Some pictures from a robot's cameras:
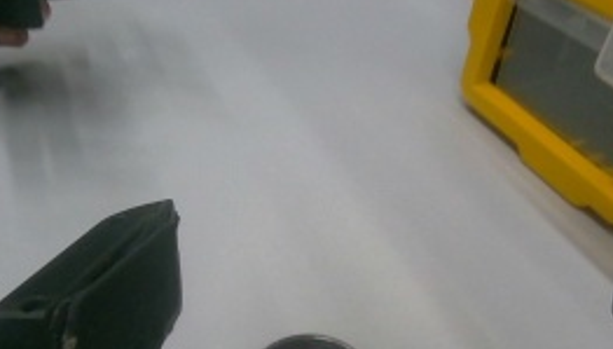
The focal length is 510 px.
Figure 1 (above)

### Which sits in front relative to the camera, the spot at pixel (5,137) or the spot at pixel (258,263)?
The spot at pixel (258,263) is closest.

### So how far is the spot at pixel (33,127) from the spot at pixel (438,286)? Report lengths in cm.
roughly 27.6 cm

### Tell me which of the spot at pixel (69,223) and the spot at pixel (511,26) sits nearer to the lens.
The spot at pixel (69,223) is in front.

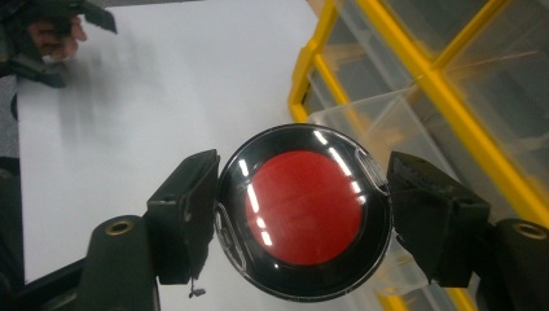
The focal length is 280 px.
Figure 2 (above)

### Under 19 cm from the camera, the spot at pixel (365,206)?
yes

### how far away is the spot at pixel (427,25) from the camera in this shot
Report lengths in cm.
It's 20.1 cm away.

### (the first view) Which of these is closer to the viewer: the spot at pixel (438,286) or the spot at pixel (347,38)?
The spot at pixel (438,286), by the look of it.

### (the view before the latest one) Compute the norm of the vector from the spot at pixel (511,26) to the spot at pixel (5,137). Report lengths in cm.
Estimated: 33.6 cm.

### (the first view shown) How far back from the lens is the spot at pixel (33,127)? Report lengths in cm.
That's 34.7 cm.

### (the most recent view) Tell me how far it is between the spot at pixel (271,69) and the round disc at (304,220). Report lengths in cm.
They're about 42.3 cm apart.

